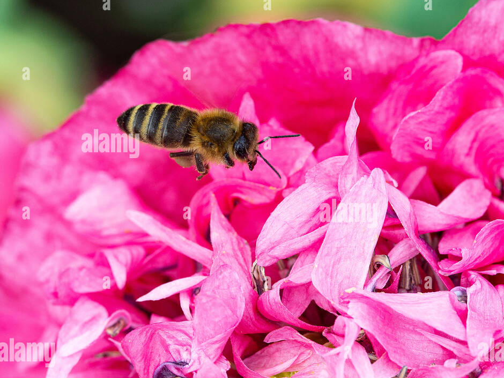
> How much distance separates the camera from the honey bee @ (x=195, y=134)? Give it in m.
0.110
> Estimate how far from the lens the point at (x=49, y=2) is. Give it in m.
0.141
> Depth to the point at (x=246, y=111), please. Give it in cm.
11.0
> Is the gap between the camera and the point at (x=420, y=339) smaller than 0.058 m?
No
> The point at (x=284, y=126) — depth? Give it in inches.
4.4
